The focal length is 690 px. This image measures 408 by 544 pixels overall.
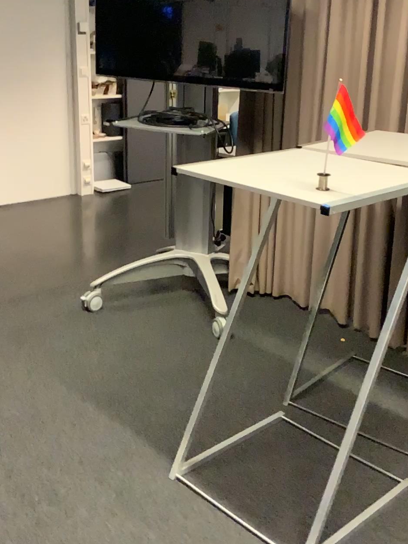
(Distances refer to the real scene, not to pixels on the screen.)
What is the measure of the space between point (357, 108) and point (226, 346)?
4.39ft

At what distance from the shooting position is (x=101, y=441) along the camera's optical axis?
266 cm

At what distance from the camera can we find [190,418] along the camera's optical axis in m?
2.55

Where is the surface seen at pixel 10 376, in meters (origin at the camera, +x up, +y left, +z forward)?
(-0.45, 0.84, 3.11)

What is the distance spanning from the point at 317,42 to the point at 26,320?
2.09m

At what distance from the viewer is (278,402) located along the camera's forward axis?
9.59 feet

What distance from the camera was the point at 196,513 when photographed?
231cm

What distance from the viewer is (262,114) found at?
12.1 feet

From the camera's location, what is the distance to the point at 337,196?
183 cm

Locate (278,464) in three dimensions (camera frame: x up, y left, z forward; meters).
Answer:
(-0.69, -0.27, 2.56)

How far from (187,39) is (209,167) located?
5.42 ft

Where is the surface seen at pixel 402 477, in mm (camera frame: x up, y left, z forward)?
(-720, -700, 2491)

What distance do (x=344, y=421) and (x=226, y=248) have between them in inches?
57.1

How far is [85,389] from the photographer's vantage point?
3020mm

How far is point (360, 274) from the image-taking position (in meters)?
3.37

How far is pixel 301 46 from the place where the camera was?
361 cm

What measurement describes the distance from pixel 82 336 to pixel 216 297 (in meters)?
0.70
